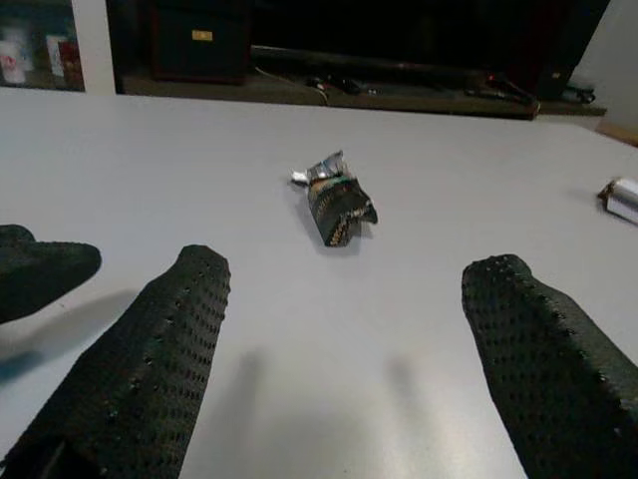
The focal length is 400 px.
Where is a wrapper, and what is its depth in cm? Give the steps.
Pixel: (338, 201)
Edge pixels: (310, 213), (361, 186)
Apparent span = √((361 - 310)² + (213 - 186)²) = 58 px
True span ≈ 4.5 cm
Distance = focal length × true span / apparent span = 400 × 4.5 / 58 = 31.0 cm
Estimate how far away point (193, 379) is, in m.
0.077
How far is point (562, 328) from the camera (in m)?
0.068
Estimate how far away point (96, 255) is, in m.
0.163
